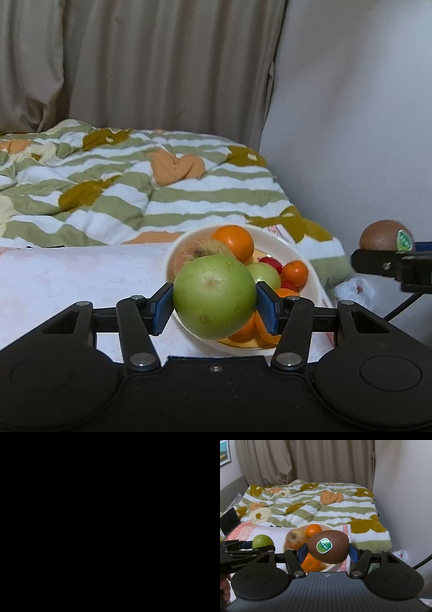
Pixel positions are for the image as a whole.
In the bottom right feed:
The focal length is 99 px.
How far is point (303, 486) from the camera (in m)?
1.150
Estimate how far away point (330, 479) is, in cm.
133.3
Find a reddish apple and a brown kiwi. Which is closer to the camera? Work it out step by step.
Reddish apple: at (296, 538), depth ≈ 28.2 cm
Brown kiwi: at (328, 546), depth ≈ 11.3 cm
Depths: 11.3 < 28.2
Answer: brown kiwi
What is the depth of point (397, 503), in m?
0.629
